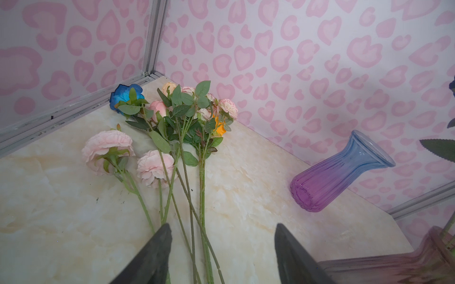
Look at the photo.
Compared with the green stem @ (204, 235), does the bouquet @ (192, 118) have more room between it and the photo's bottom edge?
Yes.
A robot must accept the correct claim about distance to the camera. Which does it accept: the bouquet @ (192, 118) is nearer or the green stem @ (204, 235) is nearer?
The green stem is nearer.
